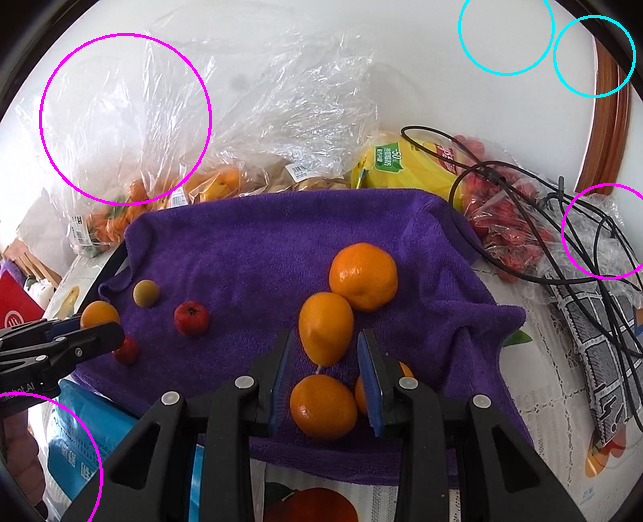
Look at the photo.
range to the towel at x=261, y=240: 0.228 m.
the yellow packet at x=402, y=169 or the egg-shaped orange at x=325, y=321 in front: The egg-shaped orange.
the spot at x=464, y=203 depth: 0.196 m.
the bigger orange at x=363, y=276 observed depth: 0.141 m.
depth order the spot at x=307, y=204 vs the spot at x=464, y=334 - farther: The spot at x=307, y=204.
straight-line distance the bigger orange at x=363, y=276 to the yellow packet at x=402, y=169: 0.137 m.
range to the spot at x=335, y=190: 0.214 m.
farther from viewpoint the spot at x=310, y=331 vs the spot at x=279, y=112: The spot at x=279, y=112.
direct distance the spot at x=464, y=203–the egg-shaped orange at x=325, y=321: 0.168 m.
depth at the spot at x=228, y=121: 0.212 m.
